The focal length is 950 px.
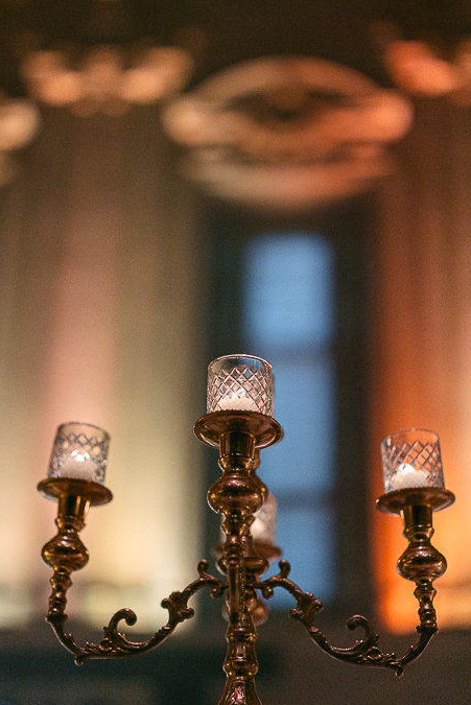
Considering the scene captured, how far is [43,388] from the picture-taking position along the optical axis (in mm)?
3259

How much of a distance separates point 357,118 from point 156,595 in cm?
199

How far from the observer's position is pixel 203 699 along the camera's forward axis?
2.66m

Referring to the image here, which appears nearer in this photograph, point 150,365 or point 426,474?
point 426,474

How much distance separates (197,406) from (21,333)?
70 cm

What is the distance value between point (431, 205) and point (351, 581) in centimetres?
140

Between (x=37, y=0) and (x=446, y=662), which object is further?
(x=37, y=0)

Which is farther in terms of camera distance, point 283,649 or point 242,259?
point 242,259

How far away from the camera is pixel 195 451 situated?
3.13 m

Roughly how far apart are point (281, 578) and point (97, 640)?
138 cm

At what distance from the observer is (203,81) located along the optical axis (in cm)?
379

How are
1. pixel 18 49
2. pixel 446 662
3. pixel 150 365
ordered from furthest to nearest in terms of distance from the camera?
pixel 18 49, pixel 150 365, pixel 446 662

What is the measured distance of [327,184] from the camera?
3625 millimetres

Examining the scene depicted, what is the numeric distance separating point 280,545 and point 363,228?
1234 millimetres

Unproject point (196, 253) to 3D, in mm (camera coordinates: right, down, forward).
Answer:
(-142, -365, 3493)

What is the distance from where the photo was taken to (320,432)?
10.5ft

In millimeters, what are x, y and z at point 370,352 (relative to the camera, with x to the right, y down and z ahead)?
(465, 0, 3266)

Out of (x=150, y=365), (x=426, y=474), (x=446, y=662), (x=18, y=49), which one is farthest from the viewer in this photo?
(x=18, y=49)

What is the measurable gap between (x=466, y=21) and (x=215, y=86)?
1.04m

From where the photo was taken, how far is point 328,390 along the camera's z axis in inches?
128

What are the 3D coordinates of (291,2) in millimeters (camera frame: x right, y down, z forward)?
(234, -1454, 3943)

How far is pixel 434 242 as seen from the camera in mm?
3379

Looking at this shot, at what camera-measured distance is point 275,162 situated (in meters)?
3.69
